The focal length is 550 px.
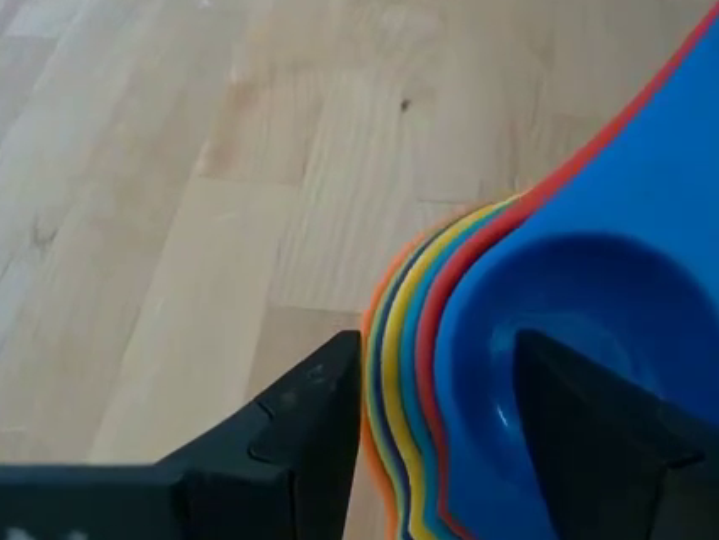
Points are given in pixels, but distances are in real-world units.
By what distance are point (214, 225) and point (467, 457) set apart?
0.119 metres

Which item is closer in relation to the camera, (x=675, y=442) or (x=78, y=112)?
(x=675, y=442)

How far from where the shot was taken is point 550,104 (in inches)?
7.34

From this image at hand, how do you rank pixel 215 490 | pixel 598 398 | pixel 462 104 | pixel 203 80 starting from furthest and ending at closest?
pixel 203 80 > pixel 462 104 > pixel 598 398 > pixel 215 490

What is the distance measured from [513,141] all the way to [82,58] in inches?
7.07

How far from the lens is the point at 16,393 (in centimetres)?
17.5

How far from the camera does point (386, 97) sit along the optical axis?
0.198m

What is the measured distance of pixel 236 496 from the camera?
45mm

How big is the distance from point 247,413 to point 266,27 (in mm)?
191

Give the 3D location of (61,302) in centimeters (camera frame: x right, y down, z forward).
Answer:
(-9.8, 1.1, 18.6)

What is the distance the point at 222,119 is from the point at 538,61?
0.387 ft

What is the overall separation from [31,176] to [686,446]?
0.225 meters

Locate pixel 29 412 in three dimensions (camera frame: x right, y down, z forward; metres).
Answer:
(-0.100, 0.043, 0.171)

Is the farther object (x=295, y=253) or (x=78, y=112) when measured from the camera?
(x=78, y=112)

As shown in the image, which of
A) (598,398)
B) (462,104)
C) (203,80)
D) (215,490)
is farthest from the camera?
(203,80)

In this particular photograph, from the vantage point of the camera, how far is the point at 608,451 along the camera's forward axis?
0.068 meters

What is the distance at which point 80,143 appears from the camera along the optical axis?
0.213m

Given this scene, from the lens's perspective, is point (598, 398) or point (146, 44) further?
point (146, 44)

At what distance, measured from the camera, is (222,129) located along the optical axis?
20.4 cm

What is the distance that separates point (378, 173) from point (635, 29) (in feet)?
0.360

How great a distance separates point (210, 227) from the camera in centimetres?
18.8

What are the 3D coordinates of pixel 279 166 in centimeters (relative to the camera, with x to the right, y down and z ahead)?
(-2.8, -3.6, 19.4)

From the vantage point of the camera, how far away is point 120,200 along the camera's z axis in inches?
7.82
